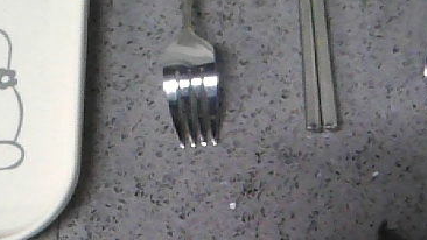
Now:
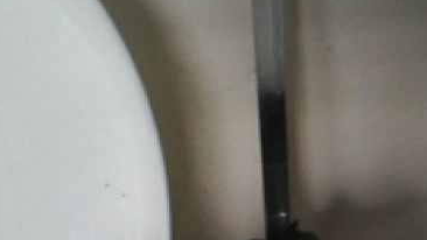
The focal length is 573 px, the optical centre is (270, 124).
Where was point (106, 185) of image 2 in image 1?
out of view
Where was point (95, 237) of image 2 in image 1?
out of view
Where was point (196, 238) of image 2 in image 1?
out of view
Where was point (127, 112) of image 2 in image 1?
out of view
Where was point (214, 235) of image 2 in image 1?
out of view
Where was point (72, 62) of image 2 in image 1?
out of view
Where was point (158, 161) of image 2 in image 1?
out of view
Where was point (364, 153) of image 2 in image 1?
out of view
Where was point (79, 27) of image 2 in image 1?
out of view
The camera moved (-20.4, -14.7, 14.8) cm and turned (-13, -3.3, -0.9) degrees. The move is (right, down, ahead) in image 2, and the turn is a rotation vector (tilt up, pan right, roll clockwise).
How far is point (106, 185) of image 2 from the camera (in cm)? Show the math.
In image 1: out of view, so can't triangulate
Estimated depth ≈ 13.4 cm
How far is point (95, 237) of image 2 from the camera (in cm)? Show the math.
In image 1: out of view, so can't triangulate
Estimated depth ≈ 13.5 cm
